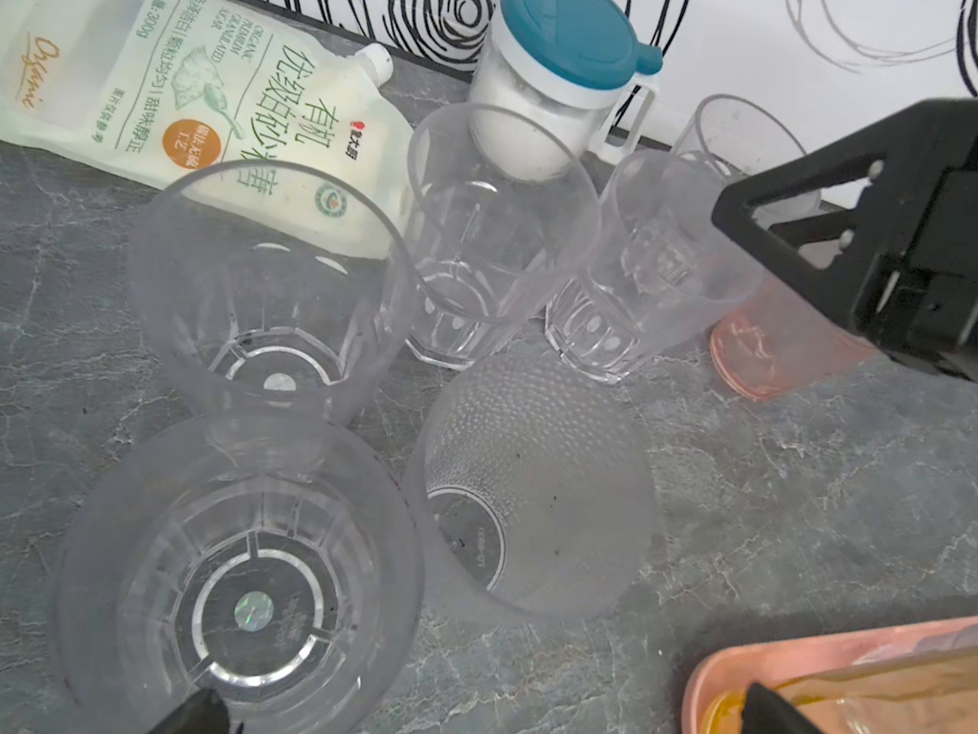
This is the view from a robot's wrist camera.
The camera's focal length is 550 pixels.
(1) Suppose the frame gets spun around a half turn. Would the cream spouted pouch then be to the left or right of the teal lid?
Solution: right
(2) Would shifting the gripper slightly leftward, as seen by the camera, bring it nearer to the cream spouted pouch?
Solution: yes
(3) Which side border of the image, right or left, has more space between it and the pink tray near (x=778, y=662)?
Solution: left
(4) Before grasping, the arm should get the pink tray near (x=778, y=662) into the image centre. Should the camera yaw right or left?
Solution: right
(5) In the camera view, which side of the teal lid, left or right, faces toward the gripper?
Solution: left
